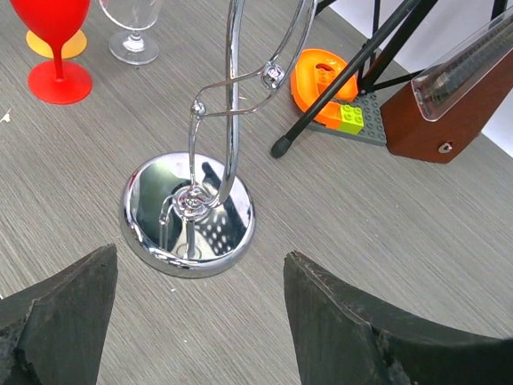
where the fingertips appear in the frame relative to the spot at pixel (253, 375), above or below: Above.
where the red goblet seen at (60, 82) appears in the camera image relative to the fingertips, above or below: Above.
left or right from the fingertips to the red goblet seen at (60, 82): Left.
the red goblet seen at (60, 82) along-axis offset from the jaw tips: 33.9 centimetres.
